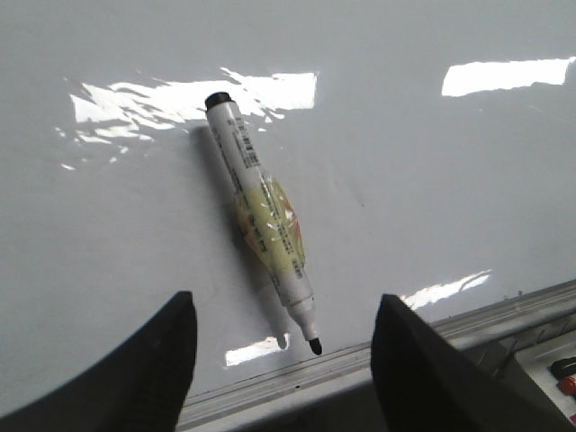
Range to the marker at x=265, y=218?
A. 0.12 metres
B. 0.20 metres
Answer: B. 0.20 metres
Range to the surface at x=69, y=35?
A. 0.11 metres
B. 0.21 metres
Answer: B. 0.21 metres
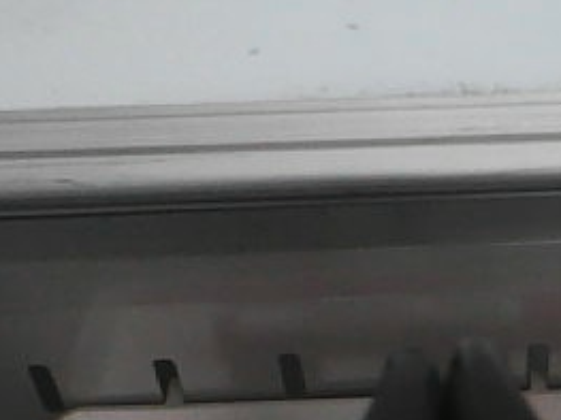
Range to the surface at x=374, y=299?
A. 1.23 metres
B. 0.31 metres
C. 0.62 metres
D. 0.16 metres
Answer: B. 0.31 metres
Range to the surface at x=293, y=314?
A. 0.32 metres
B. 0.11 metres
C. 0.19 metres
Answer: A. 0.32 metres
